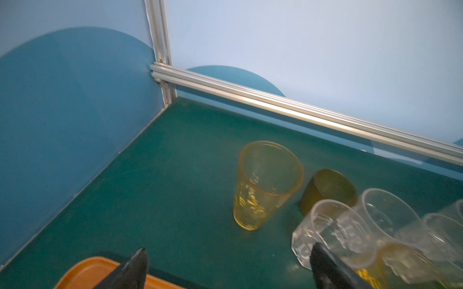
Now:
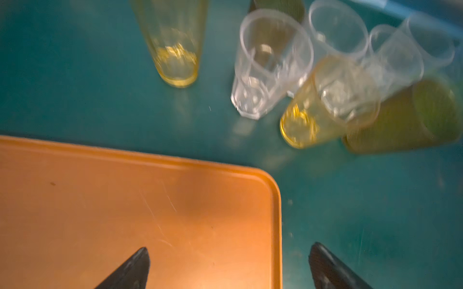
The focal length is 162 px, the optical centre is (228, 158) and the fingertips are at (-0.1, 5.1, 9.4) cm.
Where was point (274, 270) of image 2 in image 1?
out of view
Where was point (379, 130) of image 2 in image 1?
out of view
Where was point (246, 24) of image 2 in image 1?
[317, 204]
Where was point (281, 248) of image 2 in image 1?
out of view
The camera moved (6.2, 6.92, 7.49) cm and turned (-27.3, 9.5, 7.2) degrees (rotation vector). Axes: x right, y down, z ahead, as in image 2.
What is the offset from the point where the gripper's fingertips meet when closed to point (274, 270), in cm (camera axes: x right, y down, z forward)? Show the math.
Same point in image 1: out of view, so can't triangulate
Estimated depth ~ 19.3 cm
Right of the camera ~ 5.5 cm
Down from the camera ~ 12.4 cm
Offset = (right, down, depth) - fingertips = (5.5, 12.4, 19.3) - (-0.1, 5.1, 9.4) = (5.6, 7.3, 9.9) cm
If I closed now, would that point be between the fingertips? no
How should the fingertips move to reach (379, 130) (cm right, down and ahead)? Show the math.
Same point in image 1: out of view, so can't triangulate
Estimated depth ~ 20.7 cm
Right of the camera = (x - centre x) * depth / focal length = (379 - 228) * 20.7 / 162 = 19.3 cm
Down from the camera = (y - centre y) * depth / focal length = (130 - 158) * 20.7 / 162 = -3.6 cm
Offset = (right, down, depth) - fingertips = (19.3, -3.6, 20.7) - (-0.1, 5.1, 9.4) = (19.4, -8.7, 11.3) cm
If I closed now, would that point be between the fingertips? no
